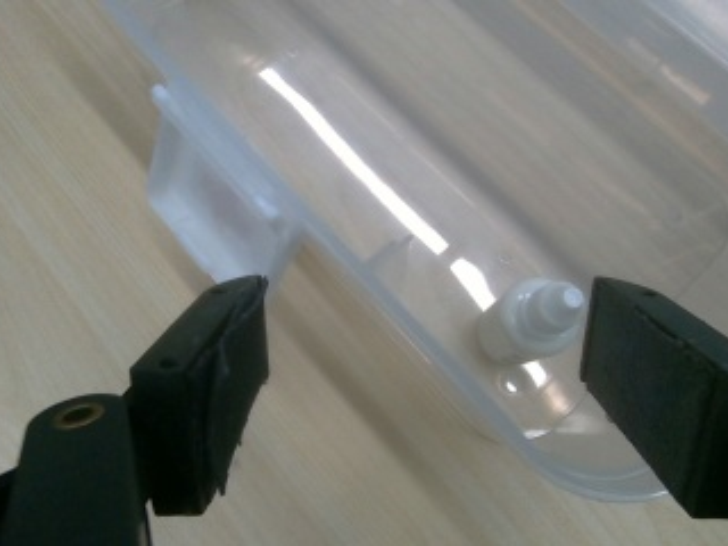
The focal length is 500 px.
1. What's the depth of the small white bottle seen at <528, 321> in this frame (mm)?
~186 millimeters.
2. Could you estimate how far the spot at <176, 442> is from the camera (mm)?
~69 millimeters.
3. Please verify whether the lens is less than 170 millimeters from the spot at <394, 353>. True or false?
False.
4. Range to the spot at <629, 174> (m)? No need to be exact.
~0.25 meters.
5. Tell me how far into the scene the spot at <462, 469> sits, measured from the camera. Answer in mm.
~223 millimeters.
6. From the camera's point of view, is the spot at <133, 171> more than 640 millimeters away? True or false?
False.
